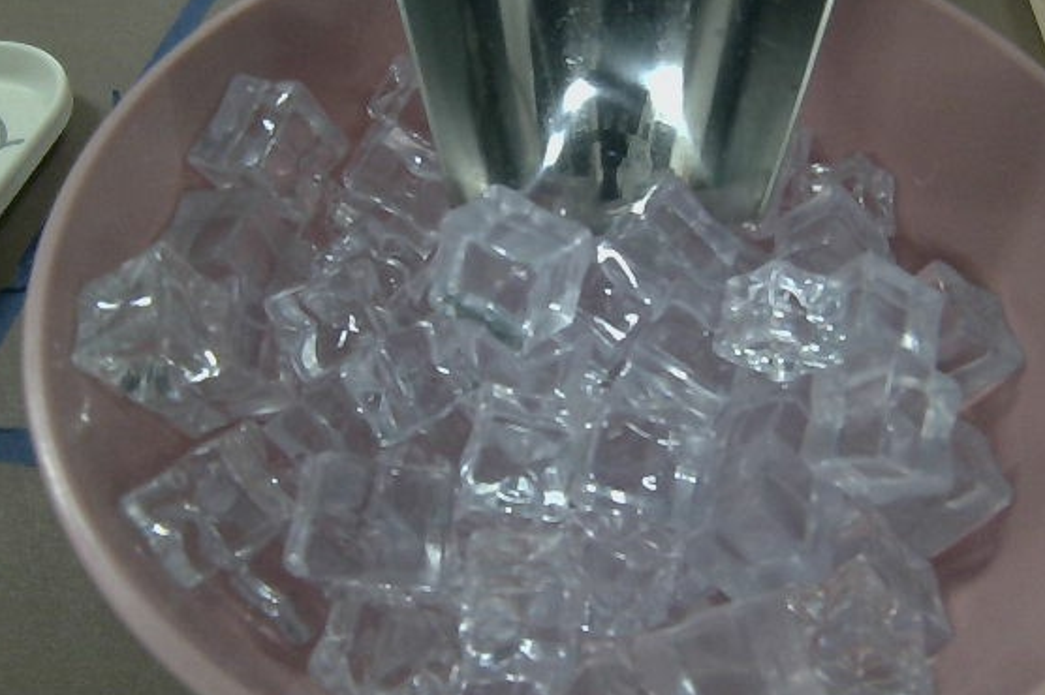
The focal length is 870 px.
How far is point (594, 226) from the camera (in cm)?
20.3
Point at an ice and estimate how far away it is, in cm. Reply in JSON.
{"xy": [512, 260], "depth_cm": 18.2}
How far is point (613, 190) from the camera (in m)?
0.202
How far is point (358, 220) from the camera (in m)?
0.198
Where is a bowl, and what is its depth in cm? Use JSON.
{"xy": [1017, 190], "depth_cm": 19.8}
